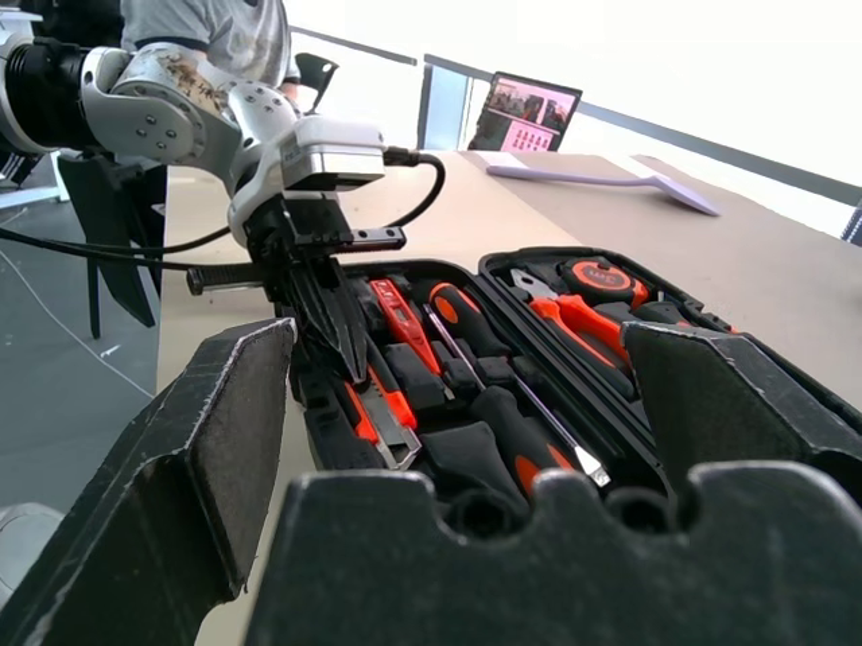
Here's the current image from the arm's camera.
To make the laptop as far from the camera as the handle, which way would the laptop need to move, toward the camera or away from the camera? Toward the camera
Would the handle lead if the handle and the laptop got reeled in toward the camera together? Yes
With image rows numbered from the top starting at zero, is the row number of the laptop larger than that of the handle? No
